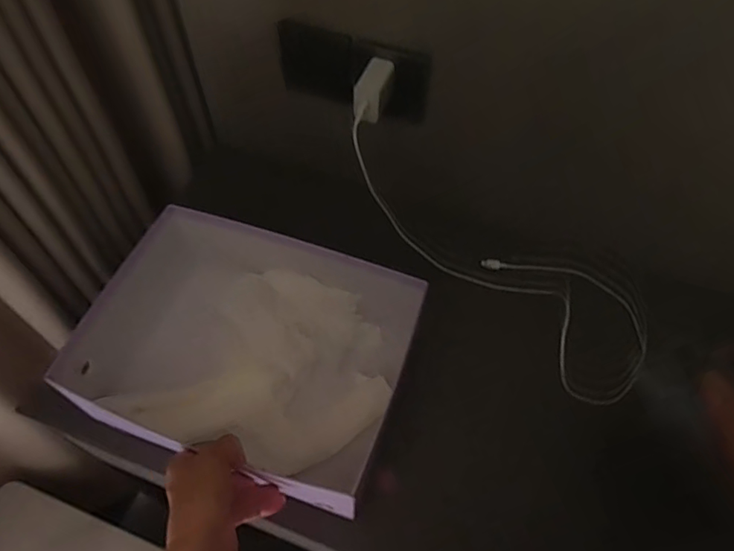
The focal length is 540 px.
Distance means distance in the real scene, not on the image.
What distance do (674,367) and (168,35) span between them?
70.6 centimetres

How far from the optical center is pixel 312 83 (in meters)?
0.638

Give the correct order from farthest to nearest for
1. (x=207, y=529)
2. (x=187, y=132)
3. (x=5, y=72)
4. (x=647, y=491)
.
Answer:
(x=187, y=132)
(x=647, y=491)
(x=5, y=72)
(x=207, y=529)

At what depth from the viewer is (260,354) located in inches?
23.71

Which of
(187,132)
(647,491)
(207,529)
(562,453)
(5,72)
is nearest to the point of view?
(207,529)

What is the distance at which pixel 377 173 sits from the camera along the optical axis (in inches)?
26.98

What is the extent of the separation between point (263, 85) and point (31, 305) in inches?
15.31

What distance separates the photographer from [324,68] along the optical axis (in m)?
0.619

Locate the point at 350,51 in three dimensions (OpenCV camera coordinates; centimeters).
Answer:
(-1.8, -24.6, 59.4)

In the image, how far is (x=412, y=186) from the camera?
69.3cm

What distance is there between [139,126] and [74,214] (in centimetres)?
16.7

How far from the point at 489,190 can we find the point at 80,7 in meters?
0.518

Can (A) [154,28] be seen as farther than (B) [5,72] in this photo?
Yes

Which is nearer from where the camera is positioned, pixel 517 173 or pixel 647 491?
pixel 647 491

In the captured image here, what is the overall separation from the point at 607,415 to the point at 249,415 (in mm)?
403

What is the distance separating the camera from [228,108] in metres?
0.720

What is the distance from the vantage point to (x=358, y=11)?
0.558 m

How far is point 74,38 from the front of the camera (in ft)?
2.043

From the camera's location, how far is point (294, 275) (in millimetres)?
613

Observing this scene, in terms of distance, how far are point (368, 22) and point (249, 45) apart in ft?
0.514

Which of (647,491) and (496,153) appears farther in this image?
(496,153)

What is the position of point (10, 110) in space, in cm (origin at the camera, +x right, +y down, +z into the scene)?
(-35.0, -16.2, 53.1)

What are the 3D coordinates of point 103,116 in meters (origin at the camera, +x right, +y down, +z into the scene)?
(-0.328, -0.198, 0.675)
